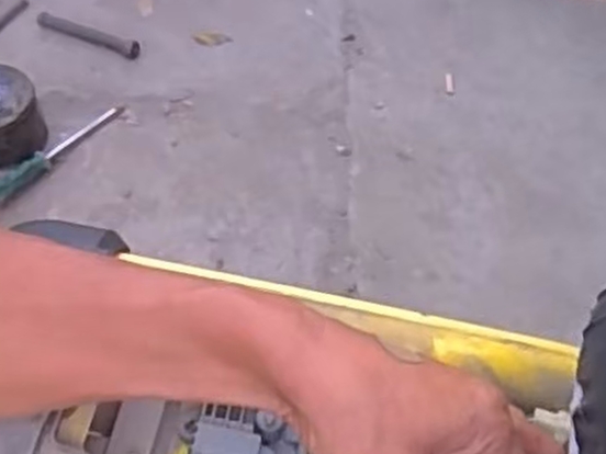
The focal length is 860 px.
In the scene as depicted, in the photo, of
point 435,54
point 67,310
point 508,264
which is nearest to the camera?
point 67,310

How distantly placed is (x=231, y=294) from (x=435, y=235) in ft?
2.711

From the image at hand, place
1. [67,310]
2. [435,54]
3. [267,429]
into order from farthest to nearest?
[435,54]
[267,429]
[67,310]

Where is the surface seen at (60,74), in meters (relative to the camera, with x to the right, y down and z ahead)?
(-0.359, -0.227, 1.271)

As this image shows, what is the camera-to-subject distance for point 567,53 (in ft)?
4.256

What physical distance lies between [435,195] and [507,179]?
103mm

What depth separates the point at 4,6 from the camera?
4.367 feet

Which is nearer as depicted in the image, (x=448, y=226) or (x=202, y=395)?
(x=202, y=395)

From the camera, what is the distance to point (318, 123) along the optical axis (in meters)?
1.256

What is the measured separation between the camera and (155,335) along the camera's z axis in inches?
14.86

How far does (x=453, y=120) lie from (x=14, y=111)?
0.614 m

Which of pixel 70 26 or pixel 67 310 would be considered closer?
pixel 67 310

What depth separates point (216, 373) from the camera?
15.02 inches

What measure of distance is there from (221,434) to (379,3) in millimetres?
1053

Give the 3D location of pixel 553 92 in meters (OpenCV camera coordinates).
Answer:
(0.366, -0.196, 1.254)

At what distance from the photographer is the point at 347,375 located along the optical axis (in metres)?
0.366

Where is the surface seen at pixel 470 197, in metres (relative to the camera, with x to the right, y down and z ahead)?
(0.230, -0.040, 1.182)

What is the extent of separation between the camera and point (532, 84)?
1.264 metres

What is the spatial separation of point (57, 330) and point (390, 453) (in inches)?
6.03

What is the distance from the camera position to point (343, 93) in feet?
4.179

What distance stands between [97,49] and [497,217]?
0.645 m

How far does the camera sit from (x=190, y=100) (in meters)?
1.277

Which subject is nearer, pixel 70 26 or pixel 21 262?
pixel 21 262
